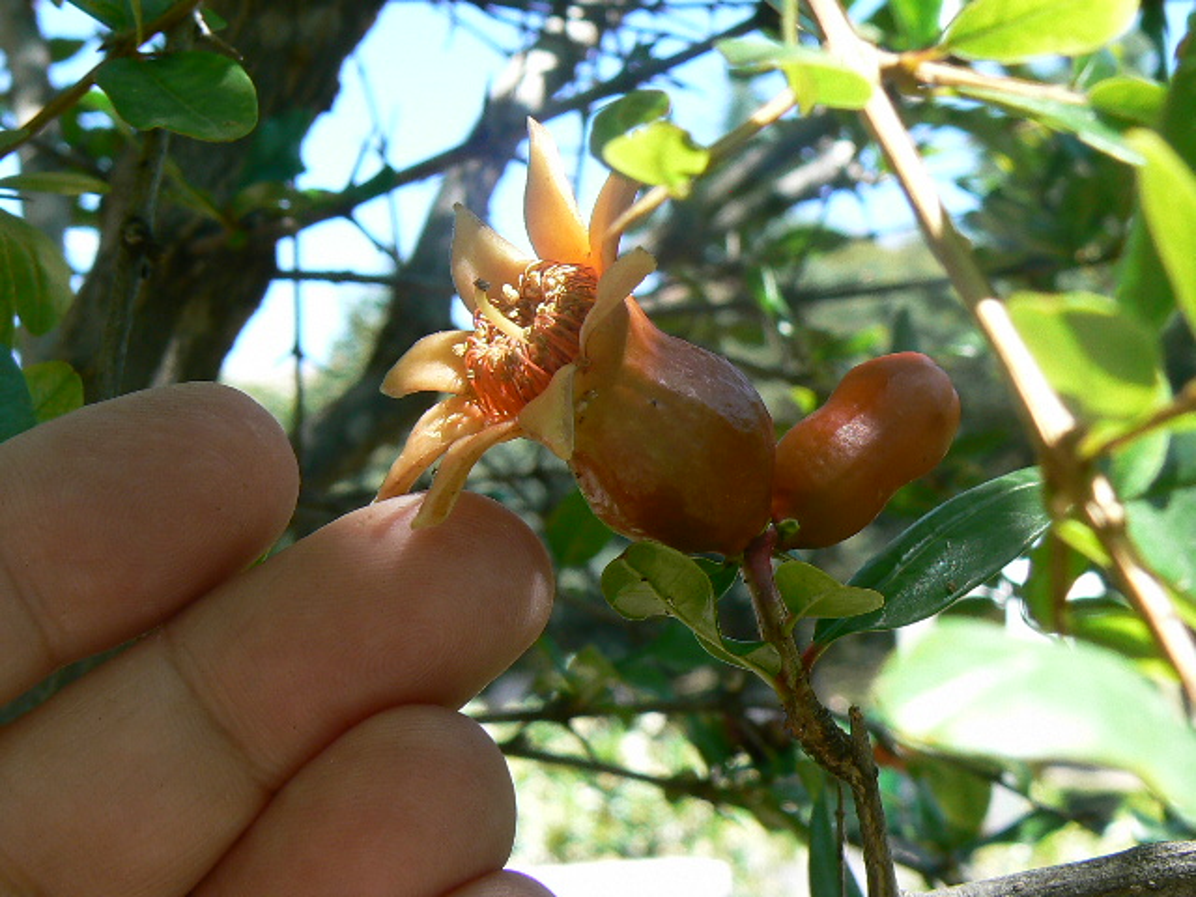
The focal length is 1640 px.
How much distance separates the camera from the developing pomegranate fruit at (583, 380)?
Maybe 14.4cm.
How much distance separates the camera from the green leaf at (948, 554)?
Maybe 14.0cm.
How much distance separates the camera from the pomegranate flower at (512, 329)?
Maybe 15.2cm.
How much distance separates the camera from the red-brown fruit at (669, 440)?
Maybe 14.1cm.
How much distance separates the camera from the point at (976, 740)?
Maybe 9.0cm.
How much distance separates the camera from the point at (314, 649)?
Maybe 16.9cm.
